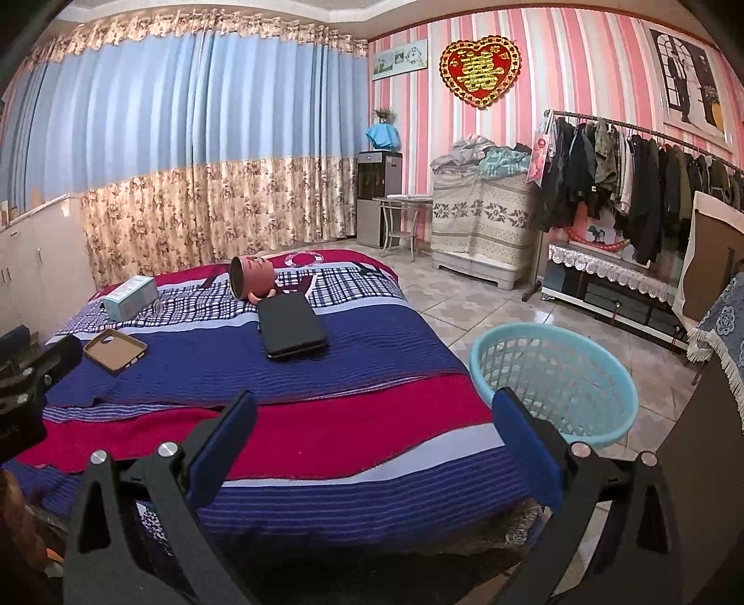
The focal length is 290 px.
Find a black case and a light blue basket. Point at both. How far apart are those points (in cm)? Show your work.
Black case: at (290, 326), depth ≈ 37.1 cm
Light blue basket: at (569, 381), depth ≈ 38.2 cm
Offset across the image ≈ 44.8 cm
Depth offset = 38.2 - 37.1 = 1.1 cm
Distance = √(offset across the image² + depth offset²) = √(44.8² + 1.1²) = 44.8 cm
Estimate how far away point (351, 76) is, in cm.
248.8
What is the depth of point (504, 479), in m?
0.18
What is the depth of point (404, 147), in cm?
270.5
